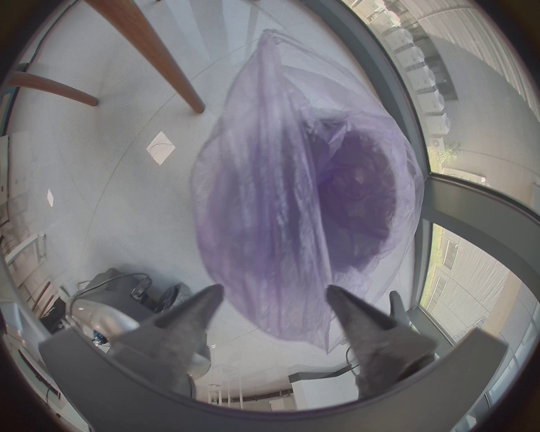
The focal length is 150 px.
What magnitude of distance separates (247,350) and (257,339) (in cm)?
13.2

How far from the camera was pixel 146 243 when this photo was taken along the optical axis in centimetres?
35.4

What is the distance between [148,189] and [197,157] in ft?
0.535

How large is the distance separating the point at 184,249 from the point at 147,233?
0.125 metres

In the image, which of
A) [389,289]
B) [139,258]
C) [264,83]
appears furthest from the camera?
[389,289]

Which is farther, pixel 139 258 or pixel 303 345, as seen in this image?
pixel 303 345

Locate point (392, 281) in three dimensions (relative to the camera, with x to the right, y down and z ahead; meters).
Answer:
(0.659, 0.354, 0.609)

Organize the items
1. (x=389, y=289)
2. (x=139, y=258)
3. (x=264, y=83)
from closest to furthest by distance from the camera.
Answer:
(x=264, y=83) → (x=139, y=258) → (x=389, y=289)

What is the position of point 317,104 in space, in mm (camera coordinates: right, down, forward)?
(116, -278, 296)

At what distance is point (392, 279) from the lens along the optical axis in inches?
23.56

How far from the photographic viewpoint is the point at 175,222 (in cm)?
35.0

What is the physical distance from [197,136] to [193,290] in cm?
47.3

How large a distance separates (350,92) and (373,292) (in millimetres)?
857

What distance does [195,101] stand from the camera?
0.717ft

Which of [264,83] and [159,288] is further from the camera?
[159,288]

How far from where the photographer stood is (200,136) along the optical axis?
29.3 centimetres

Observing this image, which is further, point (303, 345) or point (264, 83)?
point (303, 345)

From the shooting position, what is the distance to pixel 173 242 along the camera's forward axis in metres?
0.367

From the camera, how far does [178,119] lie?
0.270 m

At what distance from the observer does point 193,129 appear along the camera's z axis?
11.21 inches

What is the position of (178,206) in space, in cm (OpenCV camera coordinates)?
(-23.7, -2.5, 33.9)

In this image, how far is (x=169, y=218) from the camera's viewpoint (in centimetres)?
34.4

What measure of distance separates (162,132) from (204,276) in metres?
0.421
